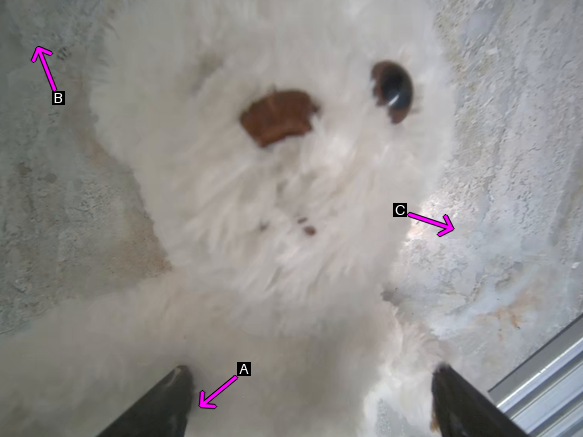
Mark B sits 0.14 meters from the camera.
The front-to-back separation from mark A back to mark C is 0.06 meters.
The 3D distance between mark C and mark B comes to 0.24 meters.
